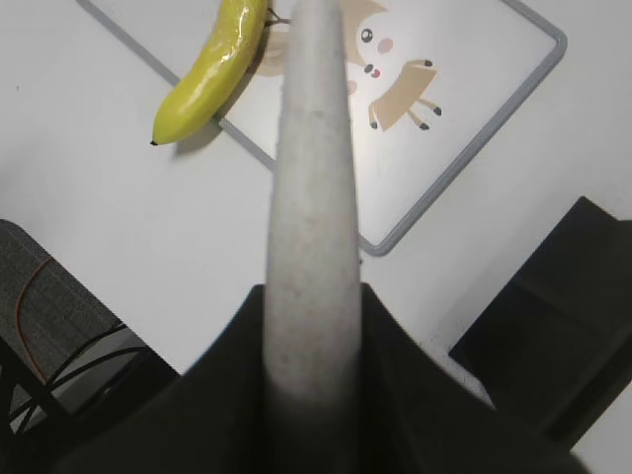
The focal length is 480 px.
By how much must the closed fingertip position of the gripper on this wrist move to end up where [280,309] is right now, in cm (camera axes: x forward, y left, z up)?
(-3.4, 0.5, 0.9)

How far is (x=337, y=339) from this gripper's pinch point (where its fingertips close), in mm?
35

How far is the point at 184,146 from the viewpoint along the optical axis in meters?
0.425

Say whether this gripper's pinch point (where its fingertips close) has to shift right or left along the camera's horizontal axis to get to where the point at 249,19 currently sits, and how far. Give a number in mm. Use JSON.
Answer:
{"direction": "left", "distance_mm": 53}

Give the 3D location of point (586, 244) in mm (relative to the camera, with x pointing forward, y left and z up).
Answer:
(362, -199, -19)

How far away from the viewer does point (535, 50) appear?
14.59 inches

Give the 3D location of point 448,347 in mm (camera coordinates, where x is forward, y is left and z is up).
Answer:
(381, -102, -101)

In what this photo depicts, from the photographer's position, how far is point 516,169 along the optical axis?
37.6 cm

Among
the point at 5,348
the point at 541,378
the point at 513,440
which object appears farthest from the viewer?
the point at 5,348

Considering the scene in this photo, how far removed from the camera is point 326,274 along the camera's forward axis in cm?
8.6

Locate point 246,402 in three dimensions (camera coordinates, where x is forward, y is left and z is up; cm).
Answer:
(7.2, 1.1, -2.7)

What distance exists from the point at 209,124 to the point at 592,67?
306 millimetres

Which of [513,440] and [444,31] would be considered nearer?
[513,440]

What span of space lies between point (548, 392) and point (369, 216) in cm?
17.5

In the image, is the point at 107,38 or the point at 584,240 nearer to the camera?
the point at 584,240

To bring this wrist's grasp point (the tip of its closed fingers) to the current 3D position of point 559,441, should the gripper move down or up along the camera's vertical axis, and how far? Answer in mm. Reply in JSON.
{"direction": "down", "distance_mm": 91}

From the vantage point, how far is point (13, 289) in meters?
1.273

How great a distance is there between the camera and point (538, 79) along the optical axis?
0.370m

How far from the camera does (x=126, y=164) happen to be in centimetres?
43.5

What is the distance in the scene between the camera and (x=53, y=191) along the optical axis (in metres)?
0.449

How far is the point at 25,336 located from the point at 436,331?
1.256m

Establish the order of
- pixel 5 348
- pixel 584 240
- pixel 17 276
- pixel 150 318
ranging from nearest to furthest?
pixel 584 240
pixel 150 318
pixel 5 348
pixel 17 276

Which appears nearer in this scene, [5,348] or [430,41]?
[430,41]

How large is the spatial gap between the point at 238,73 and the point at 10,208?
0.257 m

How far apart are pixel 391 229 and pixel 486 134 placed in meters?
0.103

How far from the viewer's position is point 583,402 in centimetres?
25.2
